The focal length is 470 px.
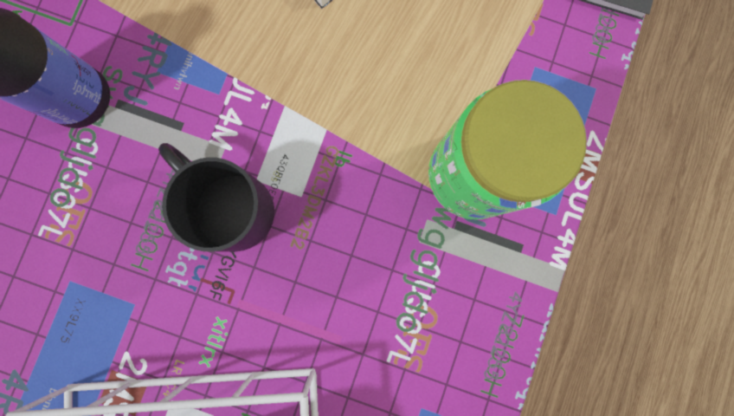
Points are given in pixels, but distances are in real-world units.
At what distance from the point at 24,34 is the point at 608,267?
121.9cm

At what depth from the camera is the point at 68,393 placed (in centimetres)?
40.9

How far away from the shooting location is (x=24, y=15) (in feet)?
1.46

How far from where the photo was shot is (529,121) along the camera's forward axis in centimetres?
30.5

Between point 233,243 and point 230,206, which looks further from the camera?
point 230,206

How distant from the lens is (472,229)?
438 mm

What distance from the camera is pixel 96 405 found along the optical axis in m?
0.36

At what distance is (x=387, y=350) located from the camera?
0.43 meters

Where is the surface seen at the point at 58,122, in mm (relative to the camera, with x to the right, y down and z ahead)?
(-276, -76, 418)

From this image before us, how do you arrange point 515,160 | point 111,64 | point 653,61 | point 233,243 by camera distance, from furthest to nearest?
1. point 653,61
2. point 111,64
3. point 233,243
4. point 515,160

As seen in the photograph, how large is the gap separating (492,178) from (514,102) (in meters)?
0.05

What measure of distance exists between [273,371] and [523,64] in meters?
0.37

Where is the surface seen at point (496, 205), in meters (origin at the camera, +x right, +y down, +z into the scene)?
(0.090, -0.002, 0.325)

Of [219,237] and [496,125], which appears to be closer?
[496,125]

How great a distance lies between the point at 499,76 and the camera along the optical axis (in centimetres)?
45.2

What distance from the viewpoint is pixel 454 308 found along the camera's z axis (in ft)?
1.41
